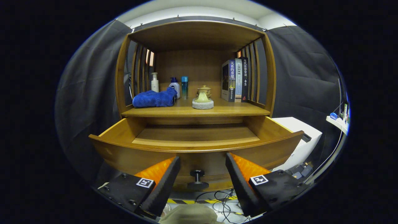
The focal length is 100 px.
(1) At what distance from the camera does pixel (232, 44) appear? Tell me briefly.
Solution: Approximately 0.397 meters.
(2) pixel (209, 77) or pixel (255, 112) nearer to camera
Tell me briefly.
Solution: Pixel (255, 112) is closest.
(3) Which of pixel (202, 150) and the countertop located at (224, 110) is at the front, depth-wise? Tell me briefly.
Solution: Pixel (202, 150) is closer to the camera.
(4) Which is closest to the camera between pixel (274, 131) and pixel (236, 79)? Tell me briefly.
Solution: Pixel (274, 131) is nearer.
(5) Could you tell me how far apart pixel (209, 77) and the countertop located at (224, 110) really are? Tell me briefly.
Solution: The distance is about 0.367 meters.
